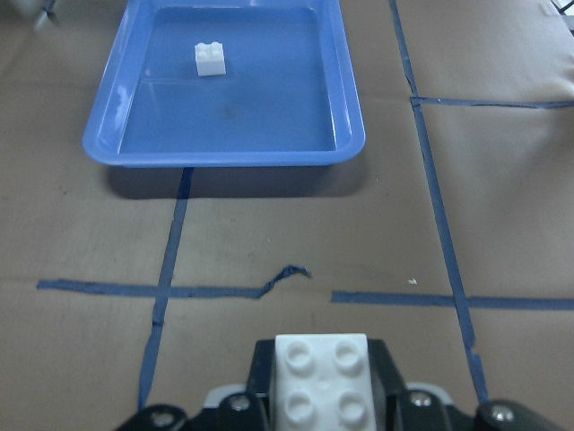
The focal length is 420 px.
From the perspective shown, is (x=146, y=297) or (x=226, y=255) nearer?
(x=146, y=297)

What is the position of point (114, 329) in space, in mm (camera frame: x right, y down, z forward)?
(-132, 86, 314)

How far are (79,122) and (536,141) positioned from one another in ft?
1.590

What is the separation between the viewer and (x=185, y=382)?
0.294 metres

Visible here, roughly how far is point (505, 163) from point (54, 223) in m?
0.433

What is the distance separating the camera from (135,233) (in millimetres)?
363

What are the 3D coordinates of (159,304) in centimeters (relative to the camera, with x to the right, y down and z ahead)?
(-10.1, 7.0, 32.6)

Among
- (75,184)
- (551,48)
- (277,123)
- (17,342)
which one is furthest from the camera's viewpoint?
(551,48)

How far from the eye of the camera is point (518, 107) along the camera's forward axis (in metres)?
0.471

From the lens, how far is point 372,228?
372mm

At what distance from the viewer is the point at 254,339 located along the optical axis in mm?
313

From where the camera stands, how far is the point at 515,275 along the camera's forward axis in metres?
0.349

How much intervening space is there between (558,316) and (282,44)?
1.385 feet

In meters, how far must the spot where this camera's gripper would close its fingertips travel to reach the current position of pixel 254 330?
0.164

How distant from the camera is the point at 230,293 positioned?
334 mm

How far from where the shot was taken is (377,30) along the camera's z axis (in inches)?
21.82

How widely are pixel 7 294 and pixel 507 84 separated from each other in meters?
0.555

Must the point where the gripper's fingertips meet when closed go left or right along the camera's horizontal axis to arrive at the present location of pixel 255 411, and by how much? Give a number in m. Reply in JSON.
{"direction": "left", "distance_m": 0.021}

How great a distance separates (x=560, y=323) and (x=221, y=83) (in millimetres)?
409

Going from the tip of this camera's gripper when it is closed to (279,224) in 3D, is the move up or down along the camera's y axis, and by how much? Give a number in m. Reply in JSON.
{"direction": "up", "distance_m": 0.049}

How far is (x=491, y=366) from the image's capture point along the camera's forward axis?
1.002 feet

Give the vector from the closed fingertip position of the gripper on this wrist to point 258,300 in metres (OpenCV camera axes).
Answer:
(-0.036, 0.010, 0.171)

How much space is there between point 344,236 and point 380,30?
33.2 cm

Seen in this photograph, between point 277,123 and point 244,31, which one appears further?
point 244,31

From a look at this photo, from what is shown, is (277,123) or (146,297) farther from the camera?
(277,123)

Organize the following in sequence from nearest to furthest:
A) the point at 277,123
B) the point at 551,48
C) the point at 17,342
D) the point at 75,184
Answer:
the point at 17,342
the point at 75,184
the point at 277,123
the point at 551,48

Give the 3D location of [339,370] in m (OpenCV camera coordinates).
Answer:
(0.017, 0.052, 0.139)
